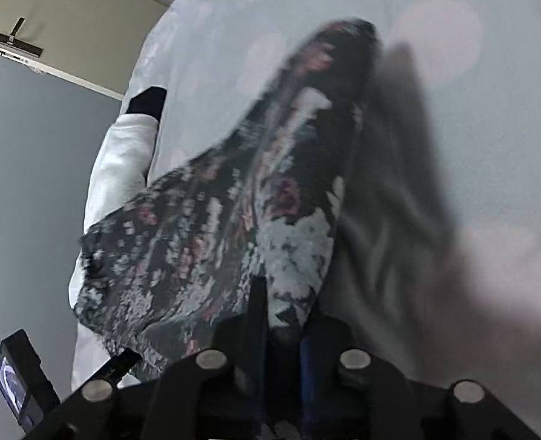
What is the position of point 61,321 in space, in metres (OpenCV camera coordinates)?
(-0.956, 0.481, 1.468)

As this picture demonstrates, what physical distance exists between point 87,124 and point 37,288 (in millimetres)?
867

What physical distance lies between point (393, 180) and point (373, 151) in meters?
0.026

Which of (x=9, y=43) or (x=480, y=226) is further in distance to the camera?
(x=9, y=43)

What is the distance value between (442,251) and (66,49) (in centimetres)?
211.0

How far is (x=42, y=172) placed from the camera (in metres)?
1.543

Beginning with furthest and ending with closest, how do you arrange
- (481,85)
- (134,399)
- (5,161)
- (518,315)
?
(5,161) > (481,85) > (518,315) > (134,399)

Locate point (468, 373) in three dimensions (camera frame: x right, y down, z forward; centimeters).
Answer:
(8.6, 7.0, 13.8)

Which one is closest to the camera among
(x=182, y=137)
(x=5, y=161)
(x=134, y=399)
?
(x=134, y=399)

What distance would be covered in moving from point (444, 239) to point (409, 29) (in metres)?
0.146

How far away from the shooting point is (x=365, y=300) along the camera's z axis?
19.2 cm

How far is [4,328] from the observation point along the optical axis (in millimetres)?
1274

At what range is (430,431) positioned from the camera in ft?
0.235

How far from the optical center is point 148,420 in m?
0.067

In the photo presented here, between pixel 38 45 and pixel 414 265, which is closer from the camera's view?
pixel 414 265

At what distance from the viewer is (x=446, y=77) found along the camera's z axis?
0.183 meters

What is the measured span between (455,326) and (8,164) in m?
1.872

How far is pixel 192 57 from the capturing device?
0.561 m

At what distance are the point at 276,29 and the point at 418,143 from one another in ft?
0.806

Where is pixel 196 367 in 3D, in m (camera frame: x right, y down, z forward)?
(-0.018, 0.037, 0.085)

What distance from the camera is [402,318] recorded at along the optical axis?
174 mm

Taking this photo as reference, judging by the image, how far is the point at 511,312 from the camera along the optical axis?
0.130 metres

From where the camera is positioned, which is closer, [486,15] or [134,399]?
[134,399]
